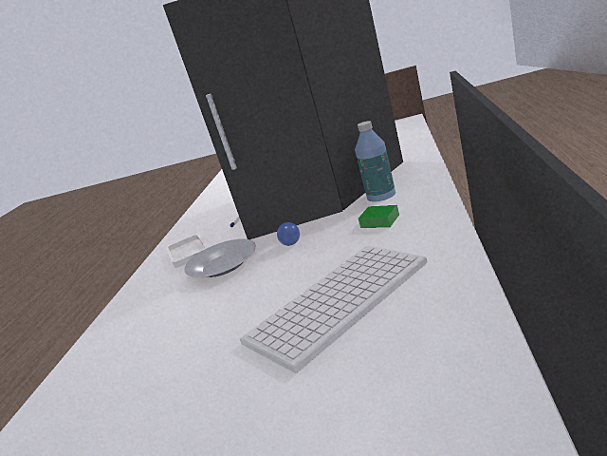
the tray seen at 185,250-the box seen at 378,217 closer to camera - the box
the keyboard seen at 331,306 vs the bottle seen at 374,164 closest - the keyboard
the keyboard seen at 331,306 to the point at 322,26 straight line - 62 centimeters
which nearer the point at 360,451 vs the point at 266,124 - the point at 360,451
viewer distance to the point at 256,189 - 108 centimeters
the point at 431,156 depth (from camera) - 130 centimeters
